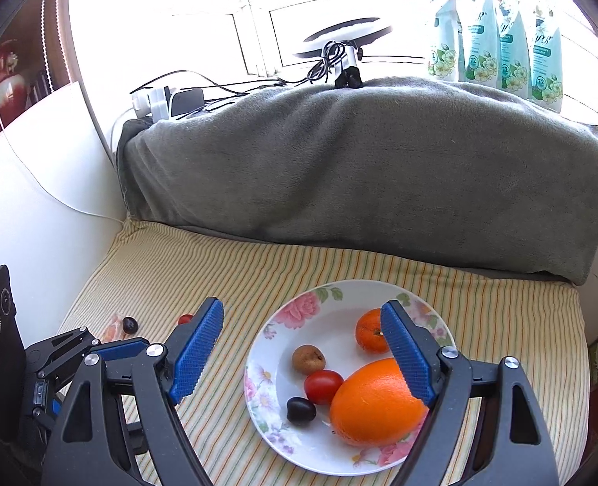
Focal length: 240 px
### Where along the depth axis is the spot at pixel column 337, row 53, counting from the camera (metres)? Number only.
0.220

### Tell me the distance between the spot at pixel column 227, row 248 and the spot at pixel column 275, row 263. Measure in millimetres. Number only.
82

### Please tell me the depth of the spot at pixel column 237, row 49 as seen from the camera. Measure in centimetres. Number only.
71.9

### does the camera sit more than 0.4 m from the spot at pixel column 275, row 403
Nope

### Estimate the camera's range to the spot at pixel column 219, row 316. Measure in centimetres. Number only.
10.9

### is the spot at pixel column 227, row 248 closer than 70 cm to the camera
Yep

